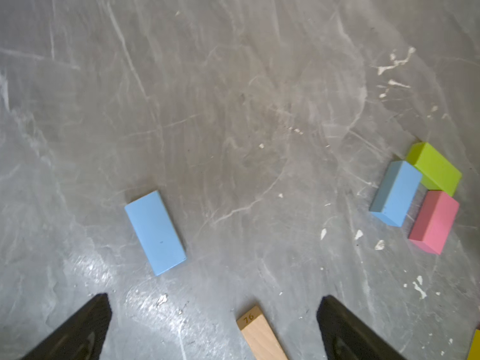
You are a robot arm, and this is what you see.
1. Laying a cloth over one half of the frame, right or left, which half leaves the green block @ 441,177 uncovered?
left
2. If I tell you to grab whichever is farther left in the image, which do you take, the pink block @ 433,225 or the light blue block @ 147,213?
the light blue block
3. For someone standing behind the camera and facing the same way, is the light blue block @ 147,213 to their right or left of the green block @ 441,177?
left
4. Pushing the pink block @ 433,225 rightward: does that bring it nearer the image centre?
no
